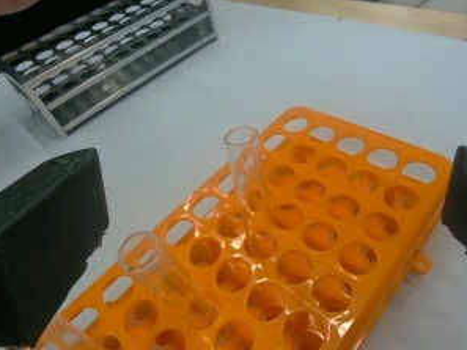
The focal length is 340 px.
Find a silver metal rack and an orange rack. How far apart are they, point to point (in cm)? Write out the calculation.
Silver metal rack: pixel (77, 68), depth ≈ 36.9 cm
Orange rack: pixel (357, 184), depth ≈ 20.6 cm
Difference across the image ≈ 27.6 cm
Depth difference = 36.9 - 20.6 = 16.3 cm
Distance = √(difference across the image² + depth difference²) = √(27.6² + 16.3²) = 32.1 cm
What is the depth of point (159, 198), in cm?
28.9
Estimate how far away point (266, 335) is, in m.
0.15
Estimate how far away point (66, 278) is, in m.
0.07
